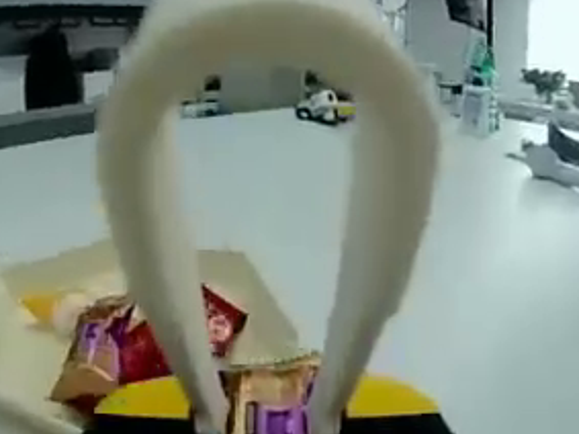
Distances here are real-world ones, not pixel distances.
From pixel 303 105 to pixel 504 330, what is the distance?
1.055m

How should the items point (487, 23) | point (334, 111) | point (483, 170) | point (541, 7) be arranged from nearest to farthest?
1. point (483, 170)
2. point (334, 111)
3. point (487, 23)
4. point (541, 7)

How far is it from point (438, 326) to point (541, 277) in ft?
0.483

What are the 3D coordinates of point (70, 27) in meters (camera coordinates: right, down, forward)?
(-1.334, -1.142, 2.209)

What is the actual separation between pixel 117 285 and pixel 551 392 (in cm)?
31.9

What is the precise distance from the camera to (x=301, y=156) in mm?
787

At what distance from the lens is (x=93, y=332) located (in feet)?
0.681

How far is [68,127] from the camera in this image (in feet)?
7.838

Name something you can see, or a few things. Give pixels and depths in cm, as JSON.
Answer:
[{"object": "beige tray", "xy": [23, 306], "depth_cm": 26.0}]

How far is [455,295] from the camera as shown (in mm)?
336

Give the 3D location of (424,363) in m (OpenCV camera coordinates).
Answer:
(0.087, 0.095, 0.259)

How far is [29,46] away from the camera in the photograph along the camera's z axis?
6.453ft

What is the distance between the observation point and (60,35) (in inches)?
76.66

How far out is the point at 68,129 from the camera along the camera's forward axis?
2.393 m

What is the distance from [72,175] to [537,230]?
26.34 inches

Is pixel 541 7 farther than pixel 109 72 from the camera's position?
Yes

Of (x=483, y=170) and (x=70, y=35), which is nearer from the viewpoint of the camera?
(x=483, y=170)

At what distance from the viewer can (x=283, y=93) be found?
217.5 cm
